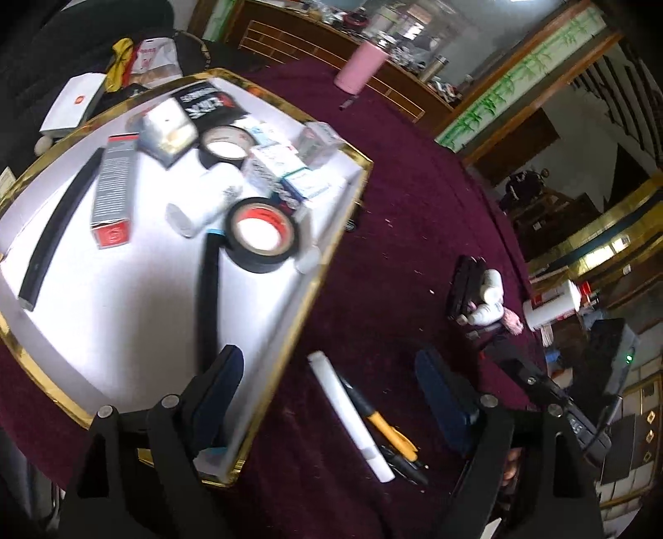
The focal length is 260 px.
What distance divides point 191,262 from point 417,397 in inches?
9.03

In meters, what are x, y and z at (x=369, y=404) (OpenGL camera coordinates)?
(0.030, -0.098, -0.180)

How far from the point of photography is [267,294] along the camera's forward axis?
0.591 feet

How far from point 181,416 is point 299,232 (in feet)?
0.511

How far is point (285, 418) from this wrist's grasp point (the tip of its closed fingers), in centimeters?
6.9

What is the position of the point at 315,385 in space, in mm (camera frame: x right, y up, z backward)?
(-11, -78, -173)

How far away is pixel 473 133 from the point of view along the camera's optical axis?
111.5 centimetres

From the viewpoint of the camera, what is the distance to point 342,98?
1.448 ft

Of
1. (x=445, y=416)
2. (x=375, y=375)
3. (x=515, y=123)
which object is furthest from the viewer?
(x=515, y=123)

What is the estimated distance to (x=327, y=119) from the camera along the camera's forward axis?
14.14 inches

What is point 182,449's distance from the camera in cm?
4.8

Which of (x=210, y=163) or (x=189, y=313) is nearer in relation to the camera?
(x=189, y=313)

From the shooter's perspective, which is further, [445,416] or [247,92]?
[247,92]

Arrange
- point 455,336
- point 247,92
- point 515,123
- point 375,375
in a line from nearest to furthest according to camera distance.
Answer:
point 375,375 < point 247,92 < point 455,336 < point 515,123

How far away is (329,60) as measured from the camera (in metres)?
0.829

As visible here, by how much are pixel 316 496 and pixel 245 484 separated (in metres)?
0.053

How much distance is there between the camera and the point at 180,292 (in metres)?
0.145

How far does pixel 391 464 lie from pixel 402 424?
4.0cm

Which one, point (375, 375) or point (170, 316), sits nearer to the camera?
point (170, 316)

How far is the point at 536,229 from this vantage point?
2.626m

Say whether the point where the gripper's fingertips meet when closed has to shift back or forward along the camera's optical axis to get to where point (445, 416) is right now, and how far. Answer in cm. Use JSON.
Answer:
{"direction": "back", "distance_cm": 5.4}

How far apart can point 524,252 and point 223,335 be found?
133.85 inches

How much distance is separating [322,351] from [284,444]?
7.7 cm

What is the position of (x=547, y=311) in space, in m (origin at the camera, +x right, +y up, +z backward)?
(0.492, -0.074, -0.419)

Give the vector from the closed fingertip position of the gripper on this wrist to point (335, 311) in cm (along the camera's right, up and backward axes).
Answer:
(0.5, 0.7, -8.2)

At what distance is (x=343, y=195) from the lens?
0.244 meters

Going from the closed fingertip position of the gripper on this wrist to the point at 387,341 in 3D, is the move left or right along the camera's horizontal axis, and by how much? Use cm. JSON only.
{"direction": "right", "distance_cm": 5.3}
